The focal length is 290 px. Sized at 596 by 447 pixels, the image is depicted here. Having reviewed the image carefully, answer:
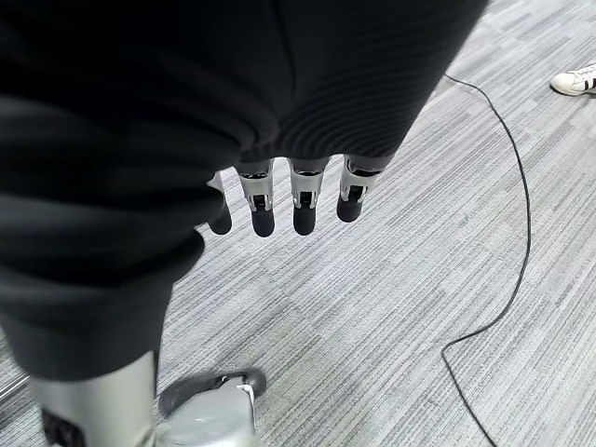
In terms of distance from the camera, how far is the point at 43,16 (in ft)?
0.11

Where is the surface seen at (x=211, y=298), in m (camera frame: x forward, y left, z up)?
(0.636, 0.156, -0.132)

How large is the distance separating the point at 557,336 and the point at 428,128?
566 mm

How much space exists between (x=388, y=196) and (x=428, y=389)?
0.43m

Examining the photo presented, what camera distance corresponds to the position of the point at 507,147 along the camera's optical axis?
0.77m

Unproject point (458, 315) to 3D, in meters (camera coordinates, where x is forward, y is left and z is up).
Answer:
(0.632, -0.375, -0.167)

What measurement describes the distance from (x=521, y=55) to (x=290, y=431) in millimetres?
1269

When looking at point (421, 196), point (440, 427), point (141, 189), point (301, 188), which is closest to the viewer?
point (141, 189)

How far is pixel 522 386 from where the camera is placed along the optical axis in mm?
591

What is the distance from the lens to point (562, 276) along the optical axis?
25.92 inches

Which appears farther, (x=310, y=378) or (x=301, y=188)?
(x=310, y=378)

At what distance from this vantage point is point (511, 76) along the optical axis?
35.19 inches

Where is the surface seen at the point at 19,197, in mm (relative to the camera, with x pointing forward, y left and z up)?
(44, 40, 6)

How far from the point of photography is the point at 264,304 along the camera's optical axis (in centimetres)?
63.3

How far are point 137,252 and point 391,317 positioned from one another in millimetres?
652

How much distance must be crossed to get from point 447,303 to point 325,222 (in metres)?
0.32

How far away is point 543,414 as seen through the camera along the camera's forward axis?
0.58 meters

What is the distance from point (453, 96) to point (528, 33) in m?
0.46

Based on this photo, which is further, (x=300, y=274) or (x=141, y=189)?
(x=300, y=274)

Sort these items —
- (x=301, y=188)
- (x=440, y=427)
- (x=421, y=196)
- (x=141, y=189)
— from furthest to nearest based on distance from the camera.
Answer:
(x=421, y=196) → (x=440, y=427) → (x=301, y=188) → (x=141, y=189)

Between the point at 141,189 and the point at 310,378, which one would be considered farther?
the point at 310,378

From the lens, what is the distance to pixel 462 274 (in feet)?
2.16

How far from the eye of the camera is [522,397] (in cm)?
58.5
